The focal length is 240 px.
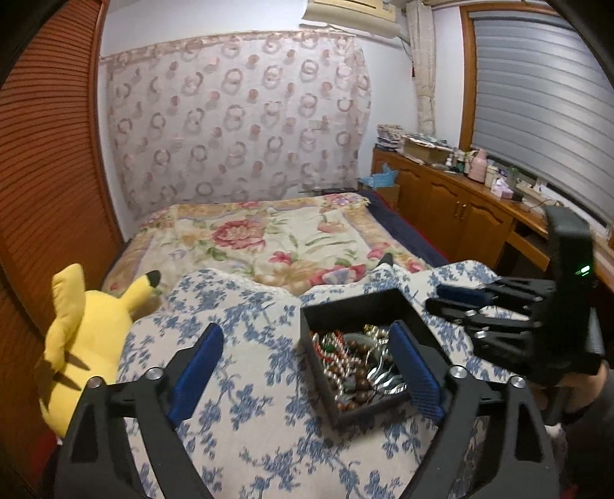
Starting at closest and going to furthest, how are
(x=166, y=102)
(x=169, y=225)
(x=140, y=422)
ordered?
(x=140, y=422), (x=169, y=225), (x=166, y=102)

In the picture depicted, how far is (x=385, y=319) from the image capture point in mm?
296

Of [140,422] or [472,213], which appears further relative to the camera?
[472,213]

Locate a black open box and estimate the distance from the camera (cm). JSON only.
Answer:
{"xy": [345, 307], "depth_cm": 26.9}

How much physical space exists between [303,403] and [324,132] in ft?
6.832

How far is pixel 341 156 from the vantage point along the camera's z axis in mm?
2004

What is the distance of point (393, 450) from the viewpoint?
166 millimetres

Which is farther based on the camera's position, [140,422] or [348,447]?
[348,447]

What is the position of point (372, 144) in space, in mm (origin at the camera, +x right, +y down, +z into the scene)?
(643, -1146, 2046)

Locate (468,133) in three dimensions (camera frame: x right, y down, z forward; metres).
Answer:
(1.338, -1.060, 1.392)

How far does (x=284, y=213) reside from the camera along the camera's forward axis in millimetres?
1244

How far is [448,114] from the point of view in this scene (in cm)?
149.3

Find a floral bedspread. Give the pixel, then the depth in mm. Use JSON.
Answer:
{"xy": [260, 238], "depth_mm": 1042}

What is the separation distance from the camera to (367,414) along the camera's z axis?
184 millimetres

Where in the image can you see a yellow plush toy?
[80,334]

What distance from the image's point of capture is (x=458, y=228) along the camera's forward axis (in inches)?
52.27

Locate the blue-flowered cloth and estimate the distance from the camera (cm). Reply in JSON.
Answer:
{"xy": [260, 415], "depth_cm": 20.2}

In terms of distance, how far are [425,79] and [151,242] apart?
240.3 centimetres

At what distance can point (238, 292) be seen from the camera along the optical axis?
67.4 centimetres

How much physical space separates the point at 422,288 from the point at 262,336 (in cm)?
26.5

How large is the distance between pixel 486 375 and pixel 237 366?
0.323 meters
